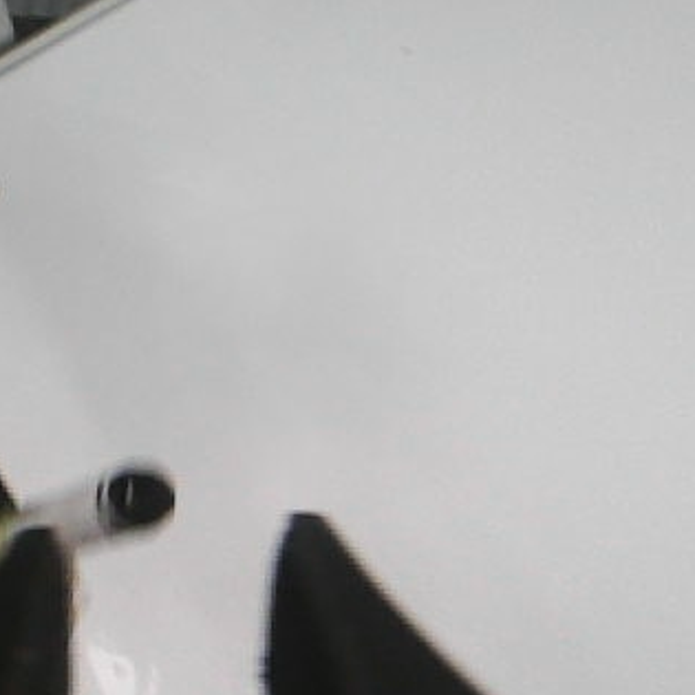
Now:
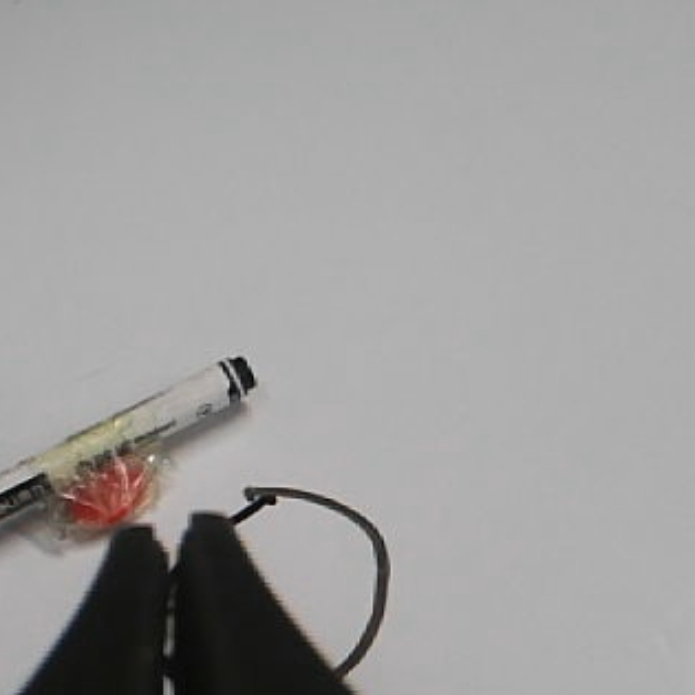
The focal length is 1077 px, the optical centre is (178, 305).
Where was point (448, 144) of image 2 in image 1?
out of view
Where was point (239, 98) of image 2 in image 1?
[655, 312]
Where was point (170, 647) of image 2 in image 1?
on the gripper
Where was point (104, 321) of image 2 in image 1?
[419, 610]
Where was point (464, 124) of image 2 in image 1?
out of view
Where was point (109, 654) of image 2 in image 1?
on the gripper
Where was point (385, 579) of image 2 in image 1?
out of view
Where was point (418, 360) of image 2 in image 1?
out of view
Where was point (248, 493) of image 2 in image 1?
out of view
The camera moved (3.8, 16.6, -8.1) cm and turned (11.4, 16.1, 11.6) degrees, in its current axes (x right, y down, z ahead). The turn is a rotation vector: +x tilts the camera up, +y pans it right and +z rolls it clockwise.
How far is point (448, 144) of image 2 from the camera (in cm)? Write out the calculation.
Match in image 1: out of view, so can't triangulate
Estimated depth: about 45.9 cm
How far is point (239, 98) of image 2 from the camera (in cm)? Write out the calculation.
Match in image 1: (655, 312)
Lens distortion: small
Without the rotation = (655, 312) rotated by (-11.4, -16.1, -11.6) degrees = (343, 459)
Shift in y = 459 - 98 = 361 px
Pixels from centre = 459 - 305 = 154 px
Depth = (focal length * move down - pixels from centre * move ahead) / shift = (1077 * 16.6 - 154 * (-8.1)) / 361 = (17878.2 - (-1247.4)) / 361 = 19125.6 / 361 = 53.0 cm
